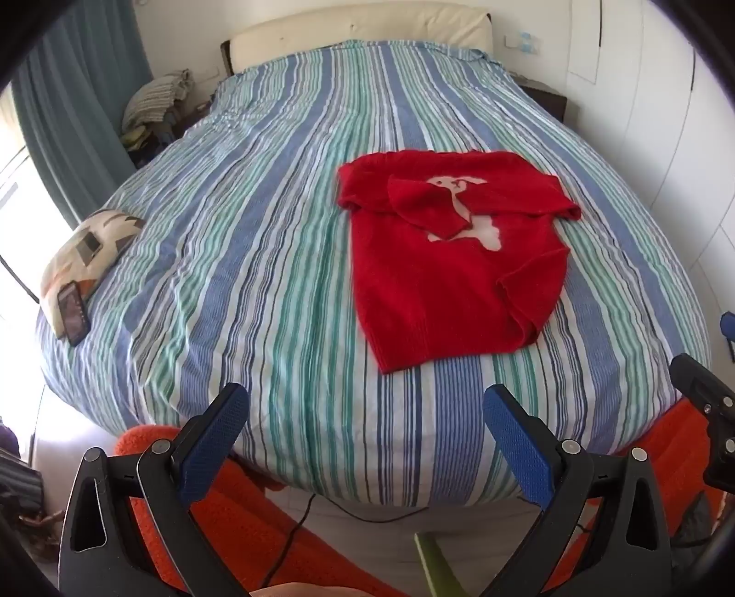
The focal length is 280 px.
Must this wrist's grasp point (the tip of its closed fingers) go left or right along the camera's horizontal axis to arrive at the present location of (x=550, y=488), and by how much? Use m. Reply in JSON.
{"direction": "right", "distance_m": 0.052}

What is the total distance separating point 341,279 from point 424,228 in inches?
5.65

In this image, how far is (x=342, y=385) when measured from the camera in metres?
0.29

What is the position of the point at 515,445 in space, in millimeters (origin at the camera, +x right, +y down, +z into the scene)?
(52, 48, 79)

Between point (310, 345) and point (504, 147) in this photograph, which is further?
point (504, 147)

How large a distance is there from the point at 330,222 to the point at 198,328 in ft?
0.86

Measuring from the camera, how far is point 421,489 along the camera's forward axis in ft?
0.88

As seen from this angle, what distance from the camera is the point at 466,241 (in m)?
0.37

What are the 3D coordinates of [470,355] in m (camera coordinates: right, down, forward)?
(0.116, 0.054, 0.288)

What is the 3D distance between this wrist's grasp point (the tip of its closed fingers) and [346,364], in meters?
0.18

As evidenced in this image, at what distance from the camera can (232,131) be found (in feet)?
2.85

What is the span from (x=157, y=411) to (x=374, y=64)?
1572mm

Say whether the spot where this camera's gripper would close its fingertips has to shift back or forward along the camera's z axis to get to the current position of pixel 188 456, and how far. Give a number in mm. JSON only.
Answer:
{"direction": "back", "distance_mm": 67}

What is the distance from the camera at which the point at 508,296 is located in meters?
0.30

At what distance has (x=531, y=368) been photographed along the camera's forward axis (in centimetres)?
27.1

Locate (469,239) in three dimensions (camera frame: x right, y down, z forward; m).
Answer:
(0.149, -0.093, 0.372)

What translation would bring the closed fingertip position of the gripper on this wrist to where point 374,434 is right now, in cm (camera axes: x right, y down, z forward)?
(1.2, 9.8, 14.0)

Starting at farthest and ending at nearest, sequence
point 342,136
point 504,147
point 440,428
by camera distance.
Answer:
point 342,136, point 504,147, point 440,428

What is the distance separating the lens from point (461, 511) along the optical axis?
1.745 feet

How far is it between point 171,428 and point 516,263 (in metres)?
0.48

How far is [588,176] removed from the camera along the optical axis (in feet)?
1.47

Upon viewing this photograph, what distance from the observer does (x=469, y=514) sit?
52.3 centimetres

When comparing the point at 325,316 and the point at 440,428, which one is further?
the point at 325,316

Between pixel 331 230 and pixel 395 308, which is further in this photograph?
pixel 331 230

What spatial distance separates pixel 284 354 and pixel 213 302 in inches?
6.04

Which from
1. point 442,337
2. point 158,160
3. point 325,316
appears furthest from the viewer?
point 158,160

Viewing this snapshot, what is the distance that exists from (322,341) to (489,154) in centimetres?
48.0
